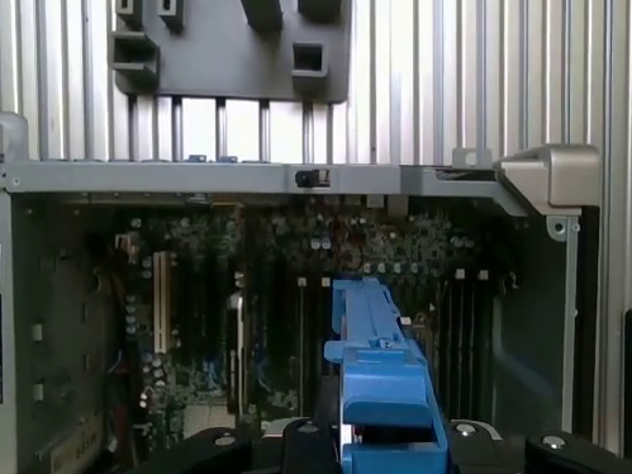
Seen from the camera, the surface at (389, 404) lies at a depth of 11.1 cm.
From the lens, the surface at (490, 257) is about 43.5 cm away.
Looking at the surface at (318, 89) and the surface at (540, 366), the one further back is the surface at (318, 89).
Taking depth into account, the surface at (426, 330) and the surface at (389, 404) are 34.3 cm apart.
